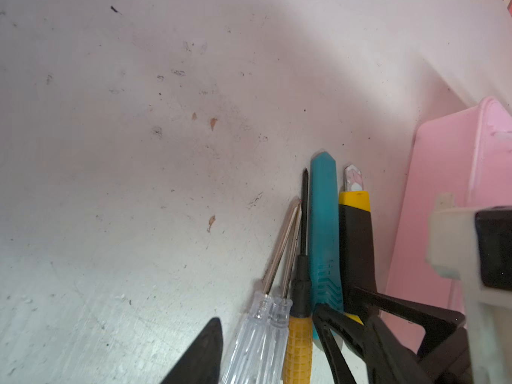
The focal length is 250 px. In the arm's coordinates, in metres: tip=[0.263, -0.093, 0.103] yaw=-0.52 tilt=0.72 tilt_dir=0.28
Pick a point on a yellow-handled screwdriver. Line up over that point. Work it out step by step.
Yellow-handled screwdriver: pixel (297, 359)
Where the gripper would land: (216, 272)
Offset right in the image ≈ 0.053 m
Offset up in the image ≈ -0.063 m
Image right, in the arm's axes = (cos(yaw), sin(yaw)) = (cos(-0.52), sin(-0.52)) = (0.868, -0.497)
Image up, in the arm's axes = (-sin(yaw), cos(yaw)) = (0.497, 0.868)
Move = offset right * image right + offset up * image up = 0.053 * (0.868, -0.497) + (-0.063) * (0.497, 0.868) = (0.015, -0.081) m
New position = tip + move = (0.263, -0.093) + (0.015, -0.081) = (0.278, -0.174) m
Length of the move = sqrt(0.015^2 + (-0.081)^2) = 0.082 m
Lined up already (within 0.02 m)? 0.082 >= 0.02, so no
